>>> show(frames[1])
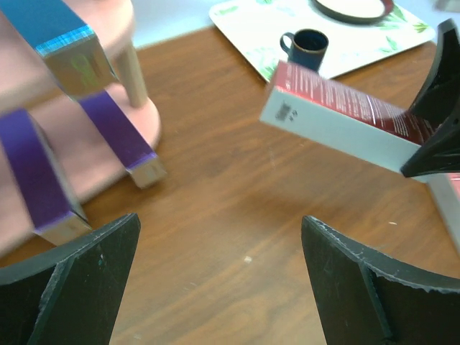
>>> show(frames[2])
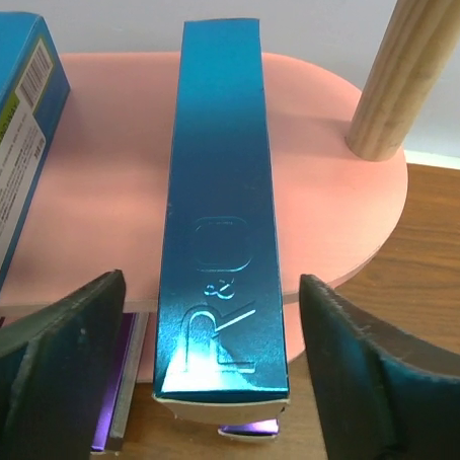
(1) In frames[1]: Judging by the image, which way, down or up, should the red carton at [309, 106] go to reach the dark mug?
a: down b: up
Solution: b
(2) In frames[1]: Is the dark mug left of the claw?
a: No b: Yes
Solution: a
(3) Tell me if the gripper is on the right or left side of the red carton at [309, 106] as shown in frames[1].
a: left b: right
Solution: a
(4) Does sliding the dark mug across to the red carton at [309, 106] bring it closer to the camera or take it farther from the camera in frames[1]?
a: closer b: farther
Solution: a
